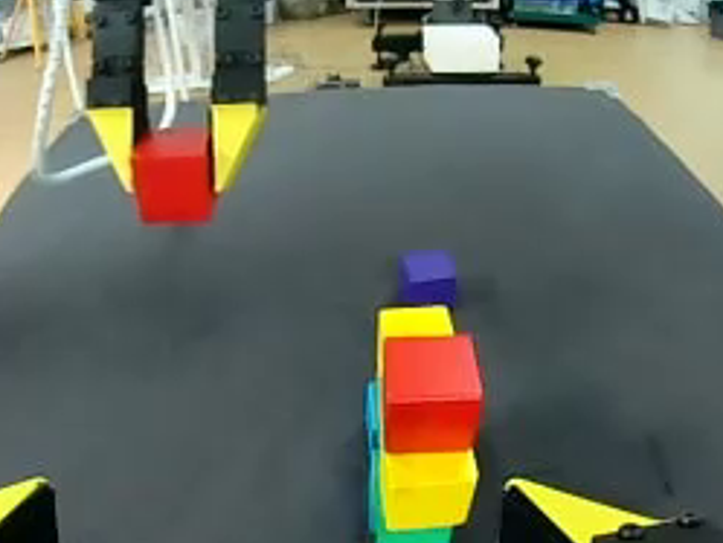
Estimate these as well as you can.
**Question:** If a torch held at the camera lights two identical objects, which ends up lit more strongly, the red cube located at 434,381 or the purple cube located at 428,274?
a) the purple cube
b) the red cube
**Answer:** b

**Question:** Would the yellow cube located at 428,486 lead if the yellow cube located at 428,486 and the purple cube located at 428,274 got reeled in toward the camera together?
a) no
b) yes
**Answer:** b

